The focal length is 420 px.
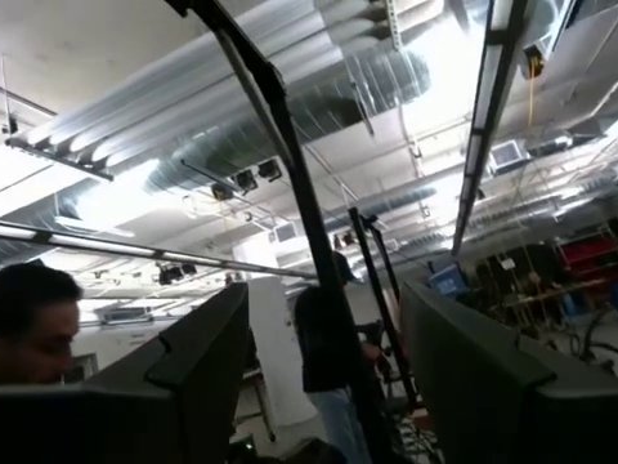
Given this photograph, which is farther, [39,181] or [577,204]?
[577,204]

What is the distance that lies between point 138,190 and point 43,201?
0.716 metres

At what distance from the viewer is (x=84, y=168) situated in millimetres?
2676

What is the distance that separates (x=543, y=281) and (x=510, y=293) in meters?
0.433

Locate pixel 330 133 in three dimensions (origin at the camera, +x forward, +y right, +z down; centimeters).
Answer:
(321.5, 15.8, -75.7)

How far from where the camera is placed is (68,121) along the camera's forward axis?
227.3 cm

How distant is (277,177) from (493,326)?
428.9cm

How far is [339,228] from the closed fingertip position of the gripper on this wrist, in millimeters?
5323

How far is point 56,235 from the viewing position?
3043 mm

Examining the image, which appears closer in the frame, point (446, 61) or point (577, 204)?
point (446, 61)

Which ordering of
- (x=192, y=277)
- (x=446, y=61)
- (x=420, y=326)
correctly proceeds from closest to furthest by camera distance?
(x=420, y=326), (x=446, y=61), (x=192, y=277)

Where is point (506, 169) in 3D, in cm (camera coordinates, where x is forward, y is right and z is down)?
(505.7, 234.2, -74.4)

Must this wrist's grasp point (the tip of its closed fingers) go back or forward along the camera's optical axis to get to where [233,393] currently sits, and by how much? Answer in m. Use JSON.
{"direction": "back", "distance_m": 0.021}

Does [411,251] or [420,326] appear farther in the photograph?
[411,251]

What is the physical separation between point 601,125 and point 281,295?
168.58 inches

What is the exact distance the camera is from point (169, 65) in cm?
210.8

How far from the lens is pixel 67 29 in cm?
205.1

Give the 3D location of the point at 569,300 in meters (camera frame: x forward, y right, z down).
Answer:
(5.201, 3.160, 0.836)

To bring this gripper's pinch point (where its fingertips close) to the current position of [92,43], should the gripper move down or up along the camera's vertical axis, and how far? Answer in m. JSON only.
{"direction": "up", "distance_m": 1.035}

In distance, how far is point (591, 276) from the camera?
524.7 cm

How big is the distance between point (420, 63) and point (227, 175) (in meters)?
1.739

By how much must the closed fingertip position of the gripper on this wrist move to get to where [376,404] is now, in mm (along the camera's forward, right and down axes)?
(653, 116, 294)

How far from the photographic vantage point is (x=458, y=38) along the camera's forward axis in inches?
99.68

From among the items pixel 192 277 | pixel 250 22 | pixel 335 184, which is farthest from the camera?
pixel 192 277

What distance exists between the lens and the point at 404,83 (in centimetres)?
279.7

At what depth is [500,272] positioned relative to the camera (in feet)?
17.423

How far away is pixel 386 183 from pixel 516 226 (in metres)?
1.763
